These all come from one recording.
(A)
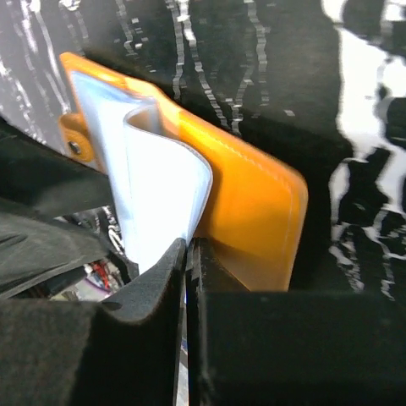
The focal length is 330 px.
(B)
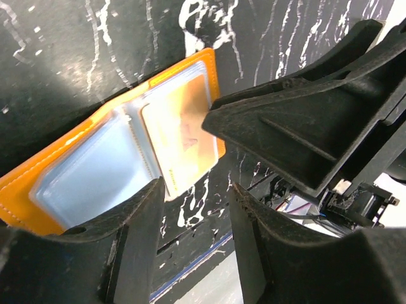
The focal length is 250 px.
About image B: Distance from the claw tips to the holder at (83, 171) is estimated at 6.3 centimetres.
